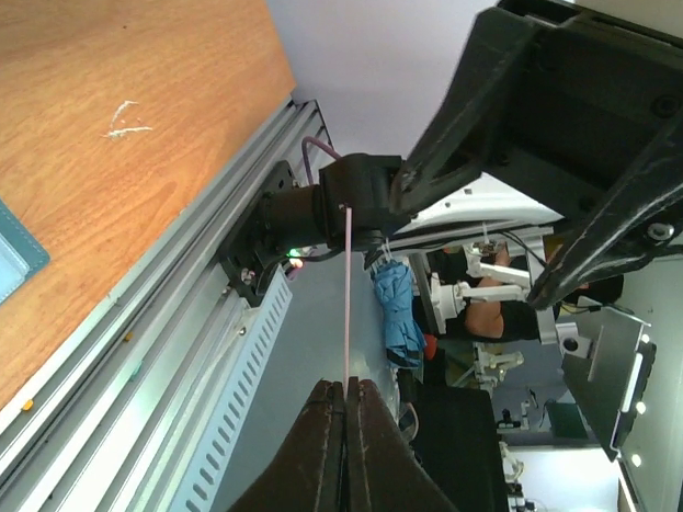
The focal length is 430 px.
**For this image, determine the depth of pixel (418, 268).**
135.6 centimeters.

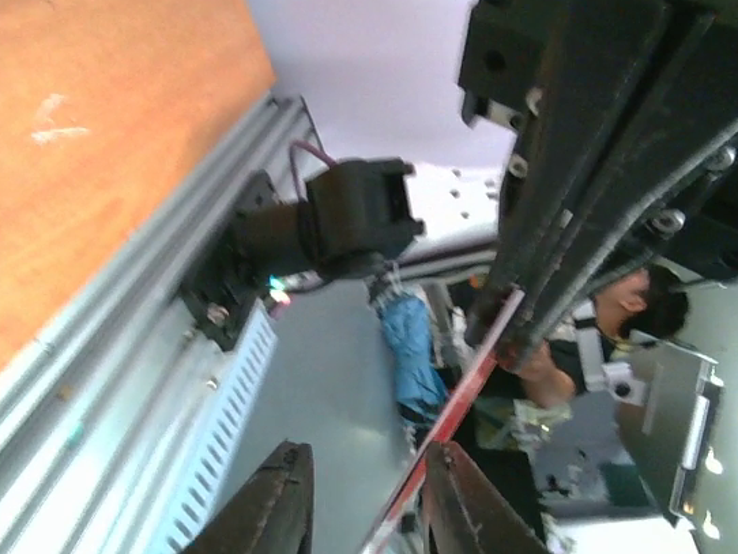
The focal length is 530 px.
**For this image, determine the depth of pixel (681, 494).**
57.3 centimeters.

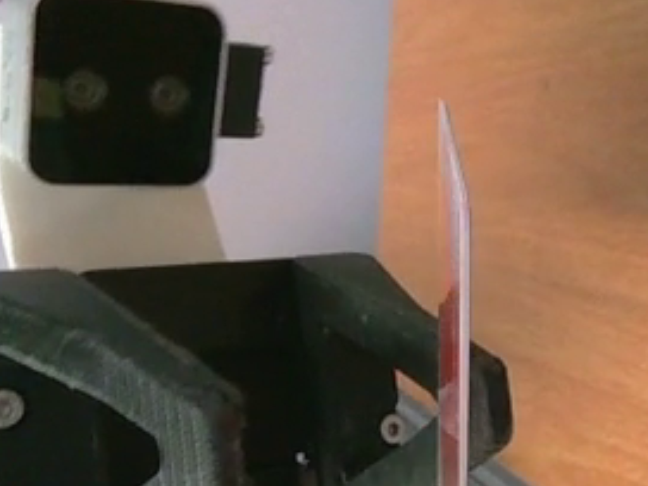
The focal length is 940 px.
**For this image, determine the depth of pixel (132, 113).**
21.5 centimeters.

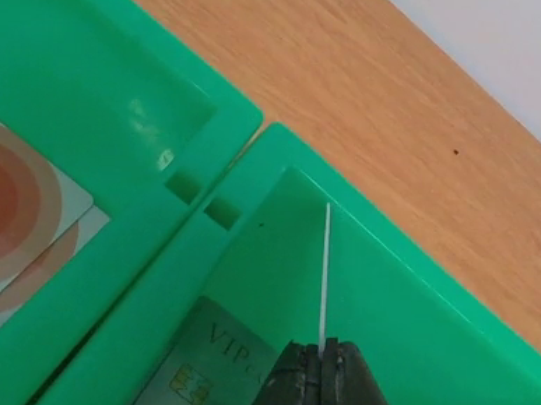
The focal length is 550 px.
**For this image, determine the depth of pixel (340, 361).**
8.6 centimeters.

